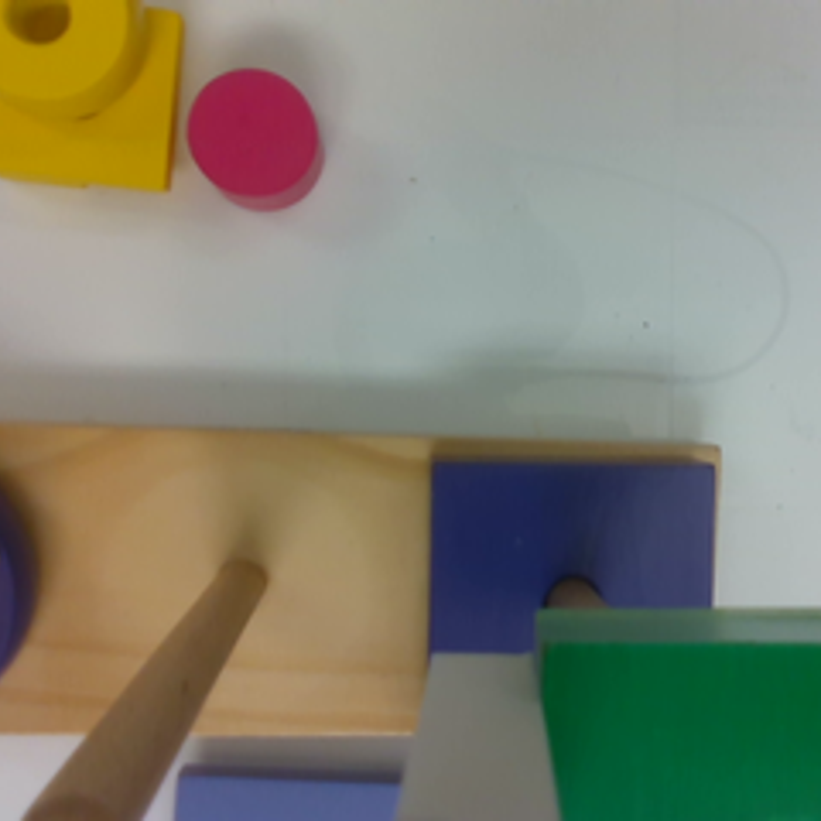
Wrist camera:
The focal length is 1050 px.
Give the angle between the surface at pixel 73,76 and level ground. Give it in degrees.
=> 3
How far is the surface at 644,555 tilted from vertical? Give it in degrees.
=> 89
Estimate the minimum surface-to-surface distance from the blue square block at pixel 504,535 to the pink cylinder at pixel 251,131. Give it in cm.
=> 8.4
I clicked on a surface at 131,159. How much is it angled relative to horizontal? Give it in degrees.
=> 6
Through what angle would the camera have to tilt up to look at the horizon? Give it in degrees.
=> 88
